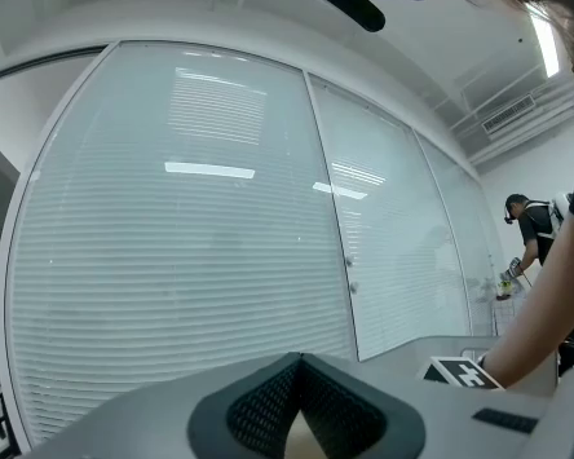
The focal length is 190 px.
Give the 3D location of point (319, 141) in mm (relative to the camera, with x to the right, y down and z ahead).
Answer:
(144, -402, 862)

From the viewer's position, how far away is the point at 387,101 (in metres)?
1.506

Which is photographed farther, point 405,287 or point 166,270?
point 405,287

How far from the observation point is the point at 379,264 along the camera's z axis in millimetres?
729

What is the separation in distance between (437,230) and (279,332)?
116.3cm

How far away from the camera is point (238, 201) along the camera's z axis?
1.979 ft

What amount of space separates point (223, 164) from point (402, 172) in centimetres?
104.2

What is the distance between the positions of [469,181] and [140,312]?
10.587ft

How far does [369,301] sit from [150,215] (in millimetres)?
759

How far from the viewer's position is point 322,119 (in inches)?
37.40

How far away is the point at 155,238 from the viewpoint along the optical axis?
0.475 meters

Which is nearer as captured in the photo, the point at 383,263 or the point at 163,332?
the point at 163,332

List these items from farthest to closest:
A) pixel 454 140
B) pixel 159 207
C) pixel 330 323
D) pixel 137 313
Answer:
pixel 454 140
pixel 330 323
pixel 159 207
pixel 137 313

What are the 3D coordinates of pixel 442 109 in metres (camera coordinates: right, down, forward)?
(2.257, -1.906, 2.257)

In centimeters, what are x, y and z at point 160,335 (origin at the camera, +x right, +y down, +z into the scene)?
(-31.9, 25.1, 39.5)

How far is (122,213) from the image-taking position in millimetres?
460

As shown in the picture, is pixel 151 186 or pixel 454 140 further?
pixel 454 140

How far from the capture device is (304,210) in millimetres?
682

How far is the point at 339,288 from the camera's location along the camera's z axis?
2.023 ft

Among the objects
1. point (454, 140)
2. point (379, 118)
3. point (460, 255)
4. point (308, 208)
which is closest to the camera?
point (308, 208)

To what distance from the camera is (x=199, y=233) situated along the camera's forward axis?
525 mm

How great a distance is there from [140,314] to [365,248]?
0.764 m

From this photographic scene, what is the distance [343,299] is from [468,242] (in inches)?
57.51
